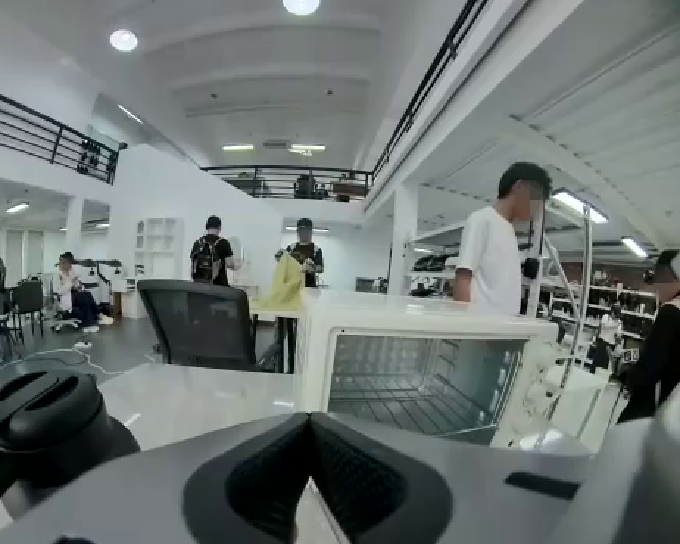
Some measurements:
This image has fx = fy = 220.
### Camera-wise, the spot at pixel (473, 353) or the spot at pixel (339, 186), which is closer?
Pretty sure it's the spot at pixel (473, 353).

### Camera-wise, the spot at pixel (149, 295) or the spot at pixel (414, 283), which is closer?
Pretty sure it's the spot at pixel (149, 295).

### Camera-wise, the oven near (424, 372) or the spot at pixel (206, 185), which is closer?
Pretty sure it's the oven near (424, 372).

